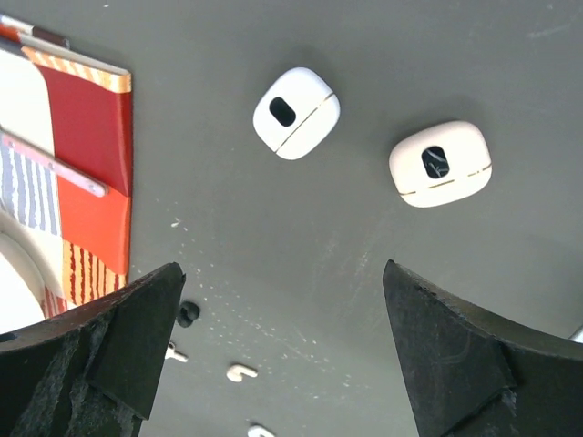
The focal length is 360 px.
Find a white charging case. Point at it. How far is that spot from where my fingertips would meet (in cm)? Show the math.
Where the fingertips would meet: at (282, 270), depth ≈ 14.9 cm
White charging case: at (296, 114), depth ≈ 21.3 cm
Ahead = object depth − fingertip depth = 21.3 − 14.9 = 6.4 cm
Right of the fingertips ≈ 0.7 cm
Down from the fingertips ≈ -8.4 cm
Straight-line distance = √(ahead² + right² + down²) = √(6.4² + 0.7² + (-8.4)²) = 10.6 cm
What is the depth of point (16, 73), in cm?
29.1
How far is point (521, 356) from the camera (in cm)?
6.2
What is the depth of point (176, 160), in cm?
28.6
